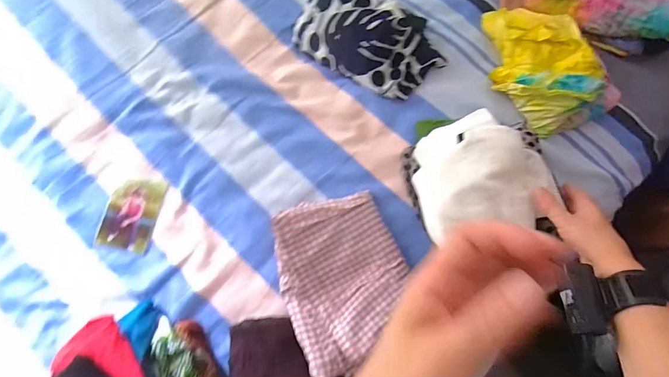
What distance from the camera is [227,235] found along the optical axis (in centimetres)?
63.2

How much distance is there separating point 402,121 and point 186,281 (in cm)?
44.3

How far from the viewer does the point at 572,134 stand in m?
0.60

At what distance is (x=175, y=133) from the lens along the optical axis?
2.238ft

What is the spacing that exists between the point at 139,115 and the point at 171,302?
335 mm

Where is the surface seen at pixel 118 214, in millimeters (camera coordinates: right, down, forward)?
(-365, 43, 660)

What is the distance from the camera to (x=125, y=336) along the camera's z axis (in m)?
0.54

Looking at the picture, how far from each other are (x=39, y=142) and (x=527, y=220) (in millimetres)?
820

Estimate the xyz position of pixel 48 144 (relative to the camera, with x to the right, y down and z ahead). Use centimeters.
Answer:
(-50.6, -8.0, 69.6)

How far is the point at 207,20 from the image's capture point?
2.335 ft

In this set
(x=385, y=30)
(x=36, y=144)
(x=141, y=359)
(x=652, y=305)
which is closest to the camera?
(x=652, y=305)

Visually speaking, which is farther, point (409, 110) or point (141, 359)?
point (409, 110)

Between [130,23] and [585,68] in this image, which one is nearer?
[585,68]

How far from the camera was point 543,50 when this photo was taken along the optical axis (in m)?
0.57

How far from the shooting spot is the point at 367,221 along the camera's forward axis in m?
0.57

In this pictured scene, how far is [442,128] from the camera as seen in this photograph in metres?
0.54

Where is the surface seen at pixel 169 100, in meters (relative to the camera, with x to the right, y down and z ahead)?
(-0.300, -0.164, 0.696)

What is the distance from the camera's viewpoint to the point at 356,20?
2.046 ft

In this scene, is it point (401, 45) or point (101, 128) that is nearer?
point (401, 45)

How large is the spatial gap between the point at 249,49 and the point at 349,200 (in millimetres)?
349

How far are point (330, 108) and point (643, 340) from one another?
520mm

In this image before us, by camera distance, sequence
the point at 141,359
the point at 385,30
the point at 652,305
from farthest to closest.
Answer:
the point at 385,30
the point at 141,359
the point at 652,305

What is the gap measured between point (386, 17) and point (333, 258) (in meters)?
0.41
